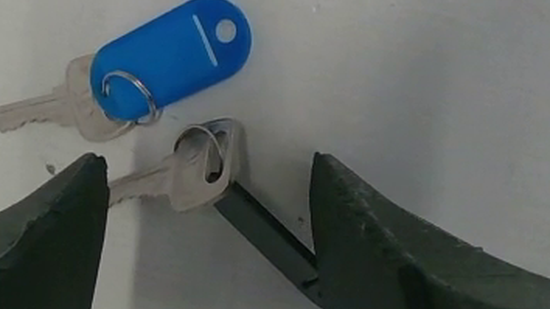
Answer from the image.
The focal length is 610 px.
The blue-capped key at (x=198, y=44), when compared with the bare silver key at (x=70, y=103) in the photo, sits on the right.
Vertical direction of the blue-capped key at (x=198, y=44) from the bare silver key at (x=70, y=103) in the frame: up
